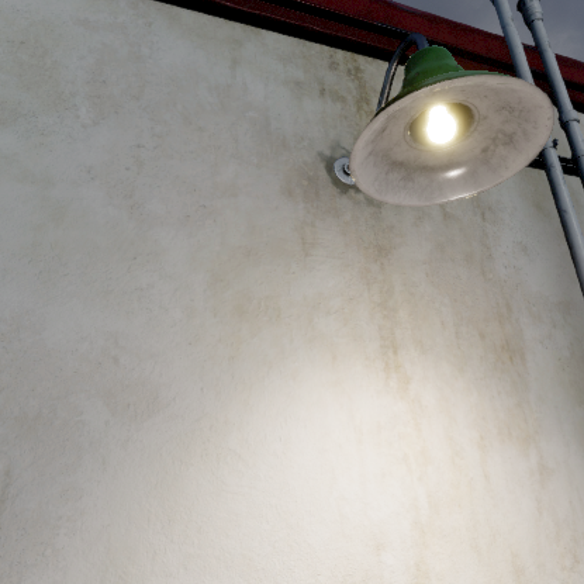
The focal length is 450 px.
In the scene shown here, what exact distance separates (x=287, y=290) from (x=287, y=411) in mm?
354

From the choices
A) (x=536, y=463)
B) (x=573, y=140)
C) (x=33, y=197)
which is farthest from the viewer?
(x=573, y=140)

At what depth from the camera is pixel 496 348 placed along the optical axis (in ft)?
4.96

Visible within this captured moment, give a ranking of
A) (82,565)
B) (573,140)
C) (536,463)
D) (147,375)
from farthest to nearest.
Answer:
1. (573,140)
2. (536,463)
3. (147,375)
4. (82,565)

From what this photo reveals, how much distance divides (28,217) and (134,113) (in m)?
0.46

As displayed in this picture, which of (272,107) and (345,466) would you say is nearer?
(345,466)

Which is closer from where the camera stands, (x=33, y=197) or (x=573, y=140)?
(x=33, y=197)

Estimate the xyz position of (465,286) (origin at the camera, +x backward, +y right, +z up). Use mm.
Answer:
(-1568, 620, 20)

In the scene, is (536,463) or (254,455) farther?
(536,463)

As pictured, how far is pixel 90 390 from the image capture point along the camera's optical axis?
1.10m

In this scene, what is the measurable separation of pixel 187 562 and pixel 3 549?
1.22 ft

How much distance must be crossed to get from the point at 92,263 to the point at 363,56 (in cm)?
137

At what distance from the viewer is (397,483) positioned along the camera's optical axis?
124cm

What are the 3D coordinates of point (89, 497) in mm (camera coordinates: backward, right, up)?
(-1026, -445, -456)

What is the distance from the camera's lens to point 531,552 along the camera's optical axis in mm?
1279

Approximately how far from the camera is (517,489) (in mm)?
1340

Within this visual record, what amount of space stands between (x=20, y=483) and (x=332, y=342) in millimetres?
821

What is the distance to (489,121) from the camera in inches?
41.4

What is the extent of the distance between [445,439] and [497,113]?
915 millimetres

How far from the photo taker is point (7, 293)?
113cm

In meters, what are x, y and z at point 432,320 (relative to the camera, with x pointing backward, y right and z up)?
(-1.47, 0.47, -0.09)

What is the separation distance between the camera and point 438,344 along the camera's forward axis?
145 cm

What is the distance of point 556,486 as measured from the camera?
54.5 inches
